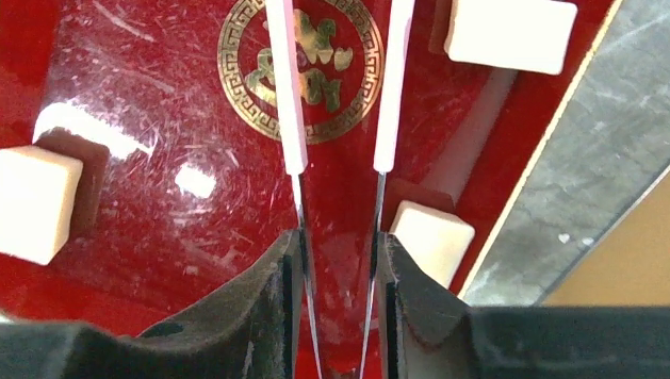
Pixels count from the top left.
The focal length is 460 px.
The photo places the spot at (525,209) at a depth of 177 mm.
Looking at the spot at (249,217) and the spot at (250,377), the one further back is the spot at (249,217).
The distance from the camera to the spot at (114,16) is 151 mm.
